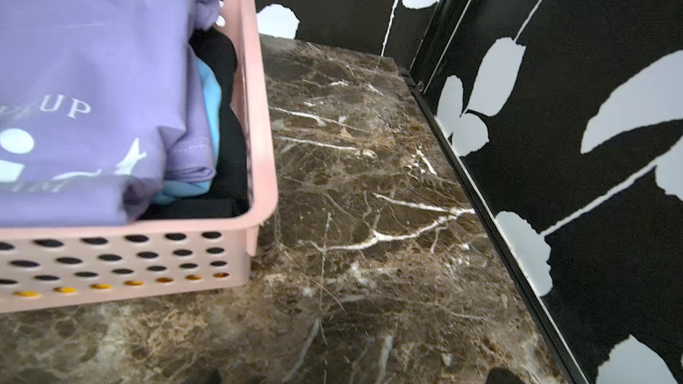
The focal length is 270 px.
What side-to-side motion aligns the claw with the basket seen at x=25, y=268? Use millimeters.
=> 140 mm left
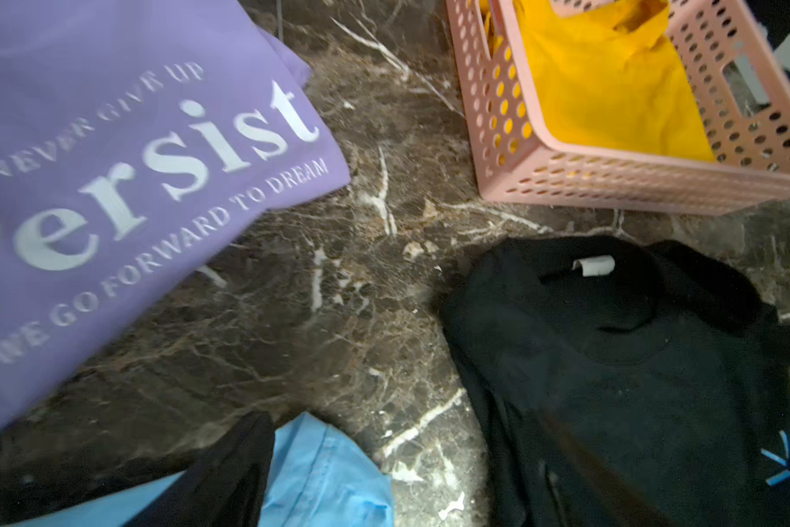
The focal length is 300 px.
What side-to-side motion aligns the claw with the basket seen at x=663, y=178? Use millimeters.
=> 210 mm right
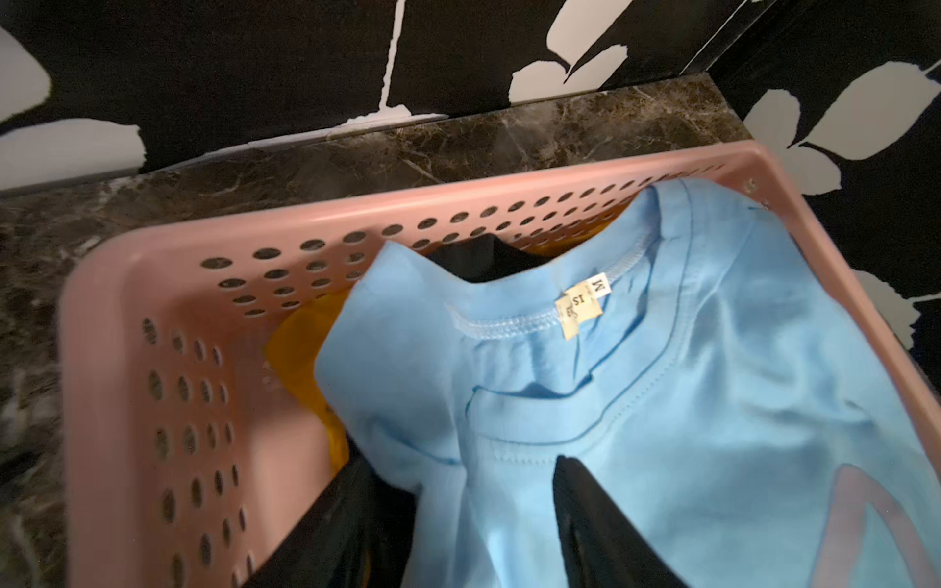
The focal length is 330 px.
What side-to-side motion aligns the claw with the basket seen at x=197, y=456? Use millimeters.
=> 83 mm left
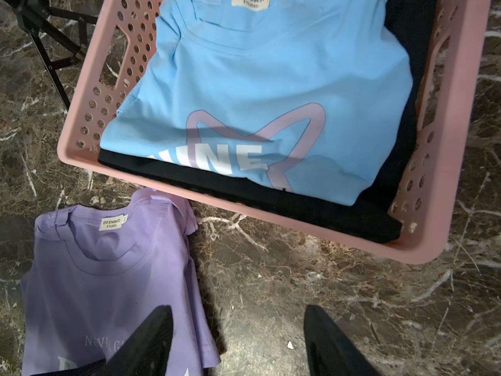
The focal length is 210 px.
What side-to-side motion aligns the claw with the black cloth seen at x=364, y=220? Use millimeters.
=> 88 mm right
